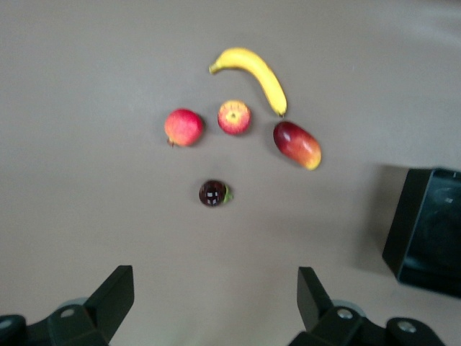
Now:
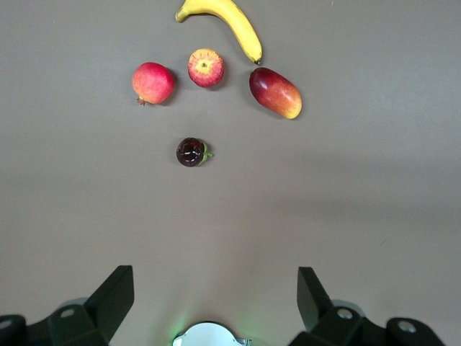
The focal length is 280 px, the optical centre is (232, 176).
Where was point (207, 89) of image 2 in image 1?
[233, 136]
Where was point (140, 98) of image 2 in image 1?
[170, 140]
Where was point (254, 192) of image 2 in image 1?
[270, 235]
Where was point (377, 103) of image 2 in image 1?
[391, 160]
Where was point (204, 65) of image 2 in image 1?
[233, 115]
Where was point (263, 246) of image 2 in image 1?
[275, 289]
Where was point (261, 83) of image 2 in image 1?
[284, 135]
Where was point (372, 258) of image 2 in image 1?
[381, 309]
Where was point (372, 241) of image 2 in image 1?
[382, 292]
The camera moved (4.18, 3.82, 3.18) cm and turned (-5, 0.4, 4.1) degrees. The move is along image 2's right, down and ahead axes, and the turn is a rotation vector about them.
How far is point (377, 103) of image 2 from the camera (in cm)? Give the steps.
In image 1: (391, 160)
Lens distortion: small
Corrected for the turn = (391, 160) rotated by (5, -0.4, -4.1) degrees = (388, 124)
Parallax in y = 124 - 103 = 21 px
Pixels from centre = 124 - 176 = -52 px
Depth = (focal length × move down - pixels from centre × move ahead) / parallax = (280 × 3.82 - (-52) × 3.18) / 21 = (1069.6 - (-165.36)) / 21 = 1234.96 / 21 = 58.8 cm
